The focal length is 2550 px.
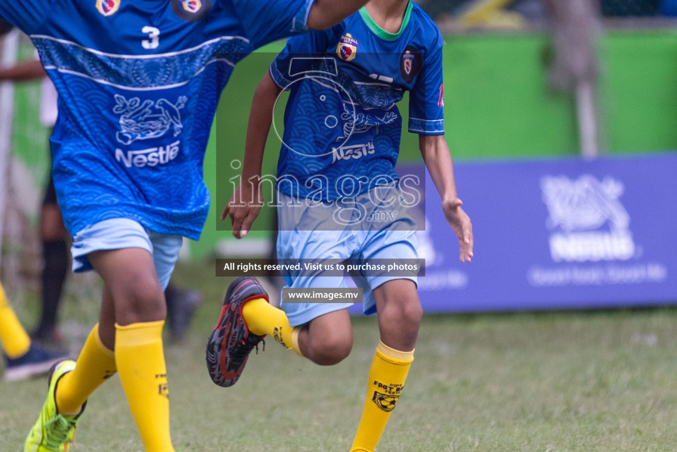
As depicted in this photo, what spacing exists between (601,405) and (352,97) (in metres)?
3.07

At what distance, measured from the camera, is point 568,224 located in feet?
56.7

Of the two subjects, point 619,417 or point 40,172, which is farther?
point 40,172

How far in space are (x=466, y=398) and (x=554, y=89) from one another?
932 cm

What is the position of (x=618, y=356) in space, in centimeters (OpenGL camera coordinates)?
(147, -68, -1339)

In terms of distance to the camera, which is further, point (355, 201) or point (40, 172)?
point (40, 172)

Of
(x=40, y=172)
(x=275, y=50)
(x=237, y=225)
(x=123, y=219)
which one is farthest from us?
(x=40, y=172)

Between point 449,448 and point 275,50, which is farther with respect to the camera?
point 275,50

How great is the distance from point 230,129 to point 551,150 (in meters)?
4.57

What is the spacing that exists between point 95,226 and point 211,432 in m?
2.98

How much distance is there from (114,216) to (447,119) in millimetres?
13168

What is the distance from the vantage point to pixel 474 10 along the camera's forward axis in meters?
23.3

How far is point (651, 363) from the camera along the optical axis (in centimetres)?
1278

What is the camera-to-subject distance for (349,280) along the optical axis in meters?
8.18

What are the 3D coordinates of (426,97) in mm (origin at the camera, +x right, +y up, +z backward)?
(276, 402, -8012)

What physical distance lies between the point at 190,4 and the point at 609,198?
10.4 metres

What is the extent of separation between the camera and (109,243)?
688 centimetres

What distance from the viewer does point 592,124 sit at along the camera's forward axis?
20097mm

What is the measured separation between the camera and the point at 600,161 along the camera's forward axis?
17.6 meters

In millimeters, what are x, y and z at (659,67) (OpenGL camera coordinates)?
(2574, 1267, -20436)

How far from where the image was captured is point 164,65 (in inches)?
286

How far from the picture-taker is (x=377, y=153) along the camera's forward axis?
8.01 meters

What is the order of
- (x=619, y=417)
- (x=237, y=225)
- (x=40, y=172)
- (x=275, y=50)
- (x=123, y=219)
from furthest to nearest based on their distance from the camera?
(x=40, y=172), (x=275, y=50), (x=619, y=417), (x=237, y=225), (x=123, y=219)
